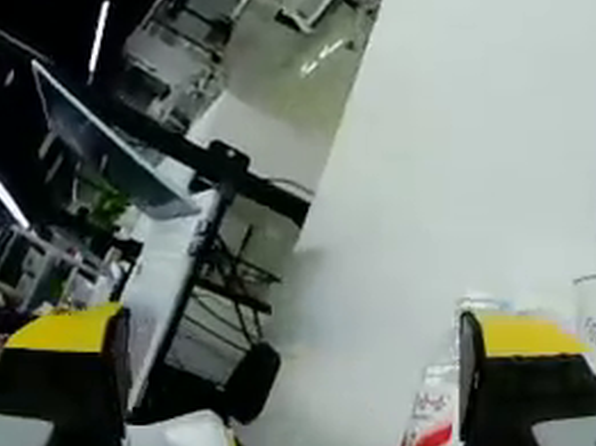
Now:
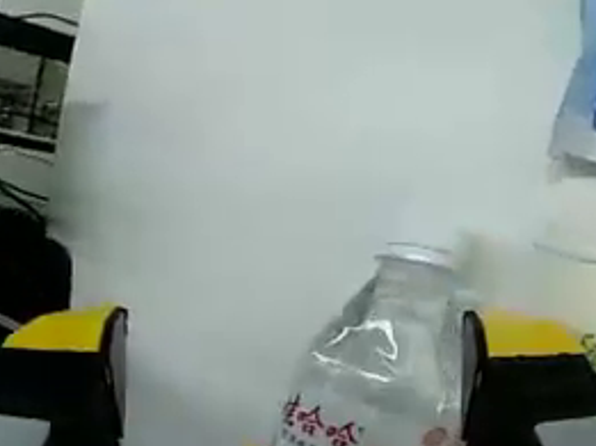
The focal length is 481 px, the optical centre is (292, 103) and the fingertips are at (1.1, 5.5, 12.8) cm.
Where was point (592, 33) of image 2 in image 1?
out of view
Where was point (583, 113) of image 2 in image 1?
out of view
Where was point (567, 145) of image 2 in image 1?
out of view
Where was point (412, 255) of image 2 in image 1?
[481, 304]
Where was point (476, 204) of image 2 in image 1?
[553, 293]
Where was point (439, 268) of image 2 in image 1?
[494, 310]
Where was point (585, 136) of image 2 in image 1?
out of view
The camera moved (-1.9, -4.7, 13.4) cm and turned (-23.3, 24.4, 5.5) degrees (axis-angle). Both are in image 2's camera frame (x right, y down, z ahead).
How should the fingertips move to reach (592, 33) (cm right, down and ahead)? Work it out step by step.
In image 1: out of view, so can't triangulate
Depth by eye ~ 13.3 cm
Right of the camera ~ 9.7 cm
Down from the camera ~ -2.3 cm
From the fingertips = (right, down, depth) - fingertips = (9.7, -2.3, 13.3) - (1.1, 5.5, 12.8) = (8.6, -7.8, 0.5) cm
Between the fingers? no
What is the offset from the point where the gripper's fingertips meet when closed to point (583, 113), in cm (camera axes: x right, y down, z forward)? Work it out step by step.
In image 1: out of view, so can't triangulate
Depth by eye ~ 13.7 cm
Right of the camera ~ 9.5 cm
Down from the camera ~ 0.3 cm
From the fingertips = (right, down, depth) - fingertips = (9.5, 0.3, 13.7) - (1.1, 5.5, 12.8) = (8.4, -5.2, 0.9) cm
Between the fingers? no
